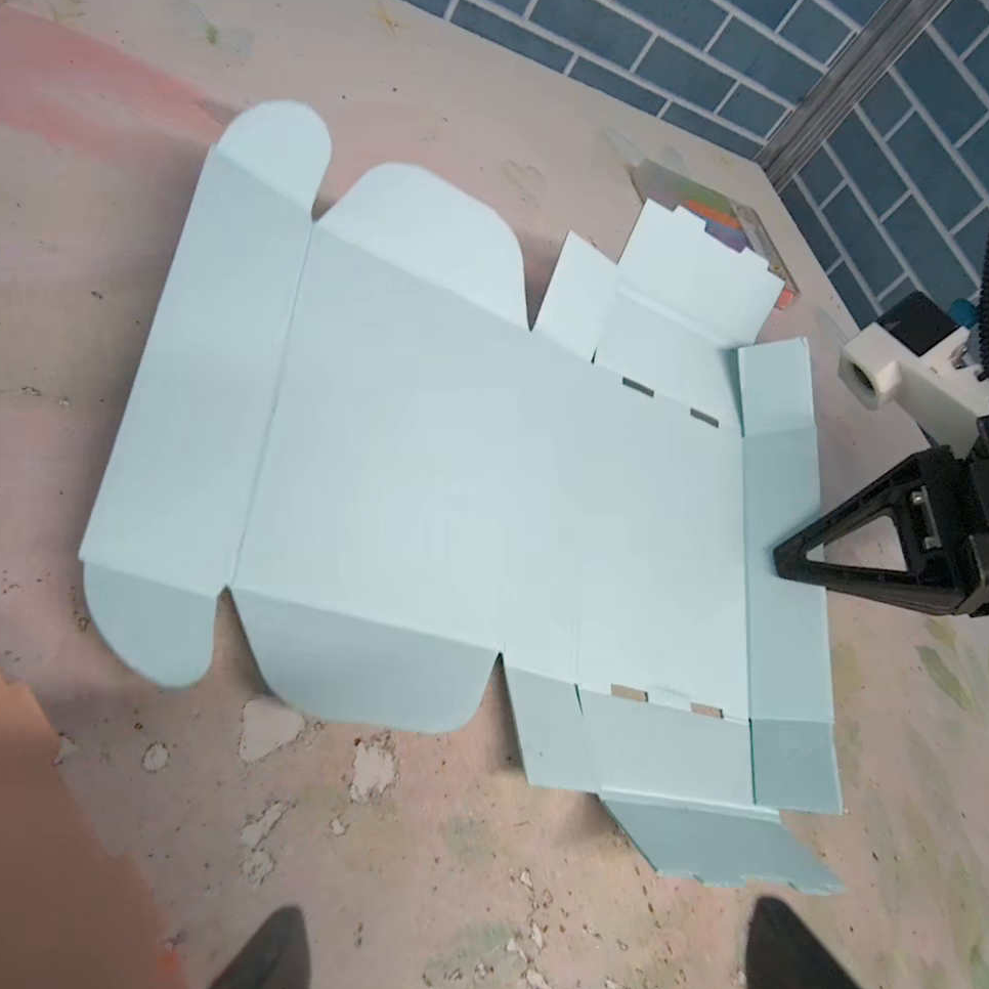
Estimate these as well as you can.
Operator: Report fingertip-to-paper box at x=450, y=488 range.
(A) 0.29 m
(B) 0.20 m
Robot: B
